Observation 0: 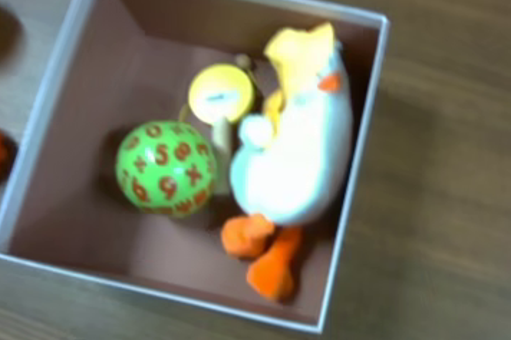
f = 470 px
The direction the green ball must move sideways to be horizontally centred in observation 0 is right.
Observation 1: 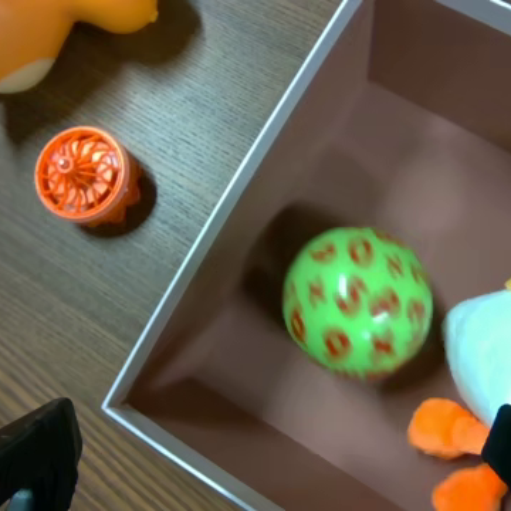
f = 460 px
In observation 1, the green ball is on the right.
